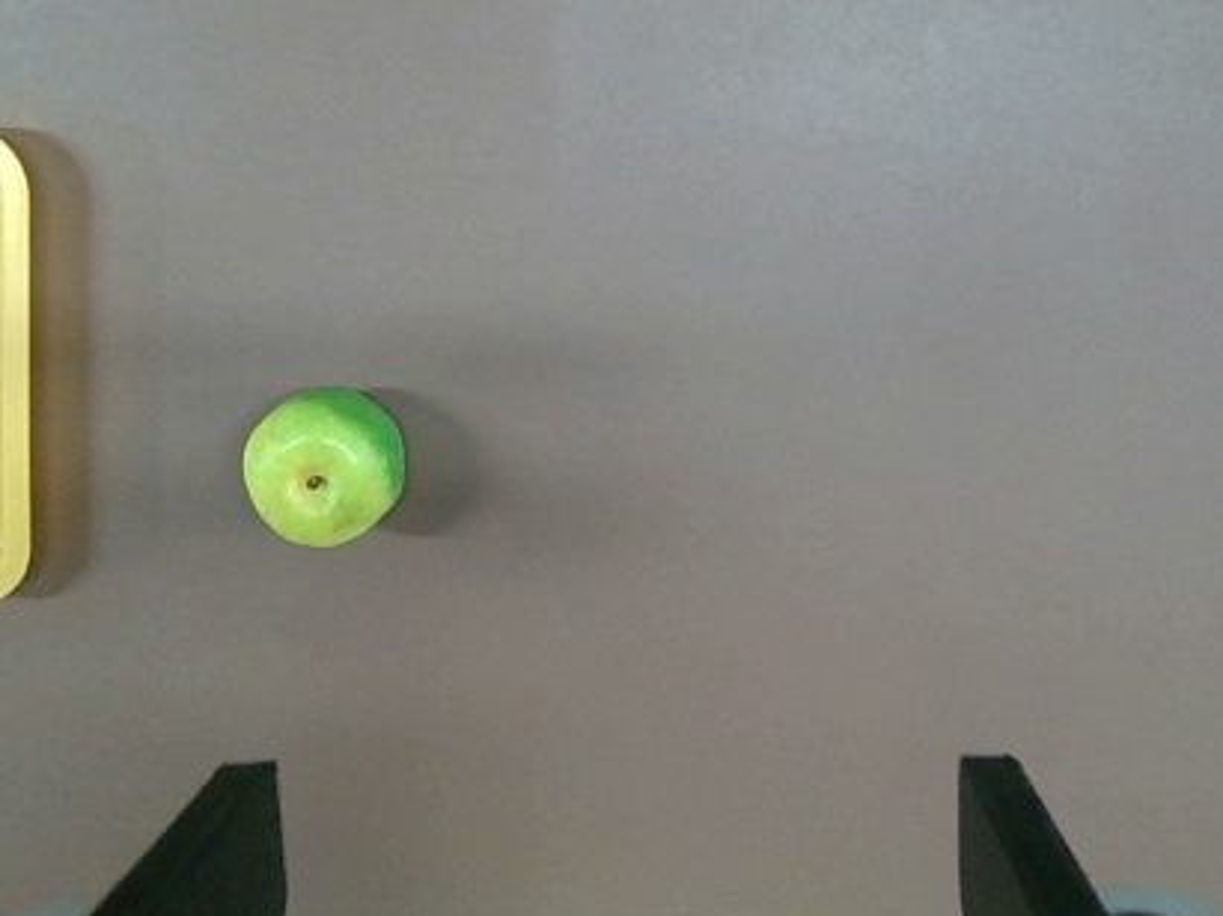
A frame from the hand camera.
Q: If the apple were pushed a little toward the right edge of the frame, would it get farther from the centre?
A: no
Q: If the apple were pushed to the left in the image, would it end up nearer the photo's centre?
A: no
